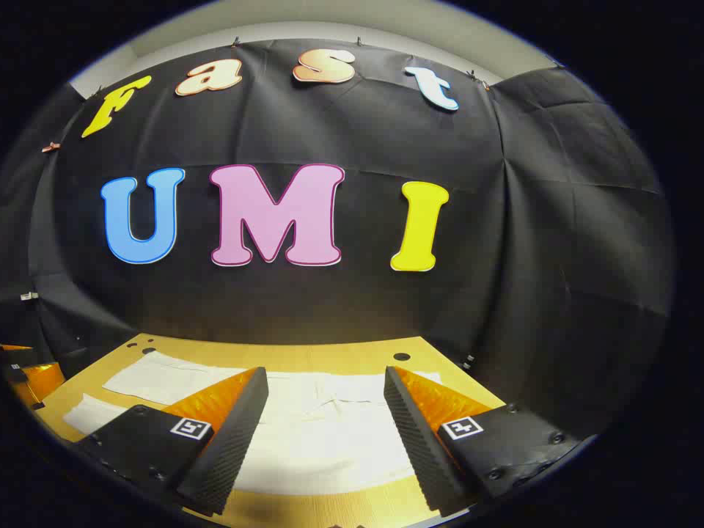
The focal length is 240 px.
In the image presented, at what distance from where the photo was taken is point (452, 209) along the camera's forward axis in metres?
0.664

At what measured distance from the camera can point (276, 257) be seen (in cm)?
58.2

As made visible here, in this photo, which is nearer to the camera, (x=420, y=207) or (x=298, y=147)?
(x=298, y=147)

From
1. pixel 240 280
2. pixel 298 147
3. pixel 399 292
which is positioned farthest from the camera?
pixel 399 292

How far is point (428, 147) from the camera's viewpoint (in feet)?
1.903

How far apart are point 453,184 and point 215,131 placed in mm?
689

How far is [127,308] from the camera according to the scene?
503mm

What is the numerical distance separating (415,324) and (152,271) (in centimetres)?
88.3

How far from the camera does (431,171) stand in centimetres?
60.7

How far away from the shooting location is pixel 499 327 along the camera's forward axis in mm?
692

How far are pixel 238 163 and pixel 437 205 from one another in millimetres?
554

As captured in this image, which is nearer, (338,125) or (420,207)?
(338,125)

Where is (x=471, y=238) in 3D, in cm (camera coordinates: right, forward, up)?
(40.6, 71.8, 9.8)

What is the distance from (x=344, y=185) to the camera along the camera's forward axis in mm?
559

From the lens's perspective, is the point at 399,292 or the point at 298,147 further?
the point at 399,292

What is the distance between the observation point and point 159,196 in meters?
0.427

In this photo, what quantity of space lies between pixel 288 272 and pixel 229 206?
24.9 cm

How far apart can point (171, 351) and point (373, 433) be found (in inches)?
25.62

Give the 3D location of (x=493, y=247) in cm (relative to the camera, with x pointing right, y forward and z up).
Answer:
(51.1, 72.7, 6.9)

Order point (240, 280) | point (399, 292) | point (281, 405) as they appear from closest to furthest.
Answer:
point (281, 405) → point (240, 280) → point (399, 292)

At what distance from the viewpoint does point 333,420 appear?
1.202 ft

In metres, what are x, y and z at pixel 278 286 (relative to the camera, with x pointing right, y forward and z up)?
(-0.200, 0.614, -0.069)

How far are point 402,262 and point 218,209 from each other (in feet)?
1.744
